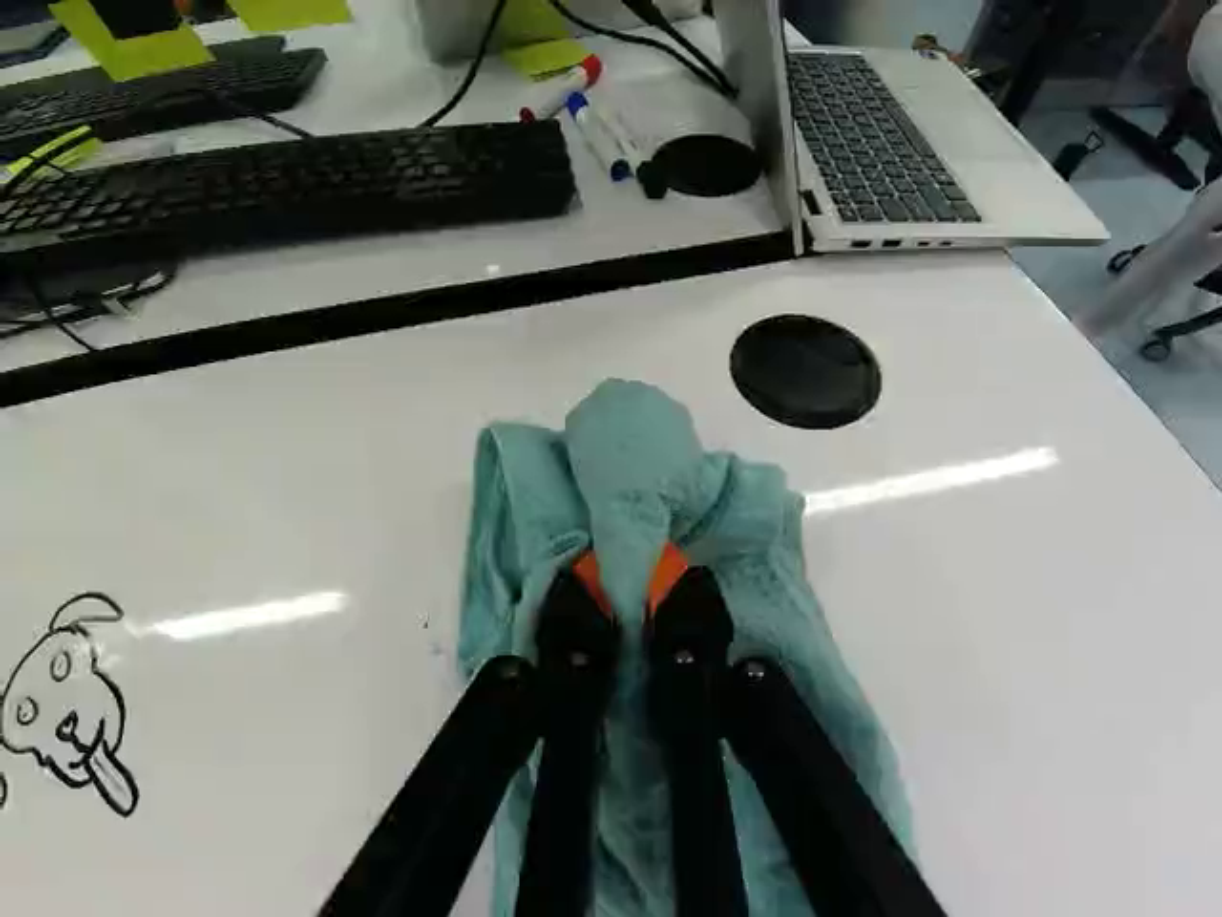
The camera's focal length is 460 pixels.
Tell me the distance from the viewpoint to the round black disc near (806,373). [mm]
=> About 276 millimeters
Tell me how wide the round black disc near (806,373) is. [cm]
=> About 9.1 centimeters
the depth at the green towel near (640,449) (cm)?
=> About 16.9 centimeters
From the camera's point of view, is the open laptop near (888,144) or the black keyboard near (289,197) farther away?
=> The open laptop
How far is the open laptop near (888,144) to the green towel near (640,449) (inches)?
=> About 15.3 inches
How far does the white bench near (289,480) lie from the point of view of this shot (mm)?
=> About 244 millimeters
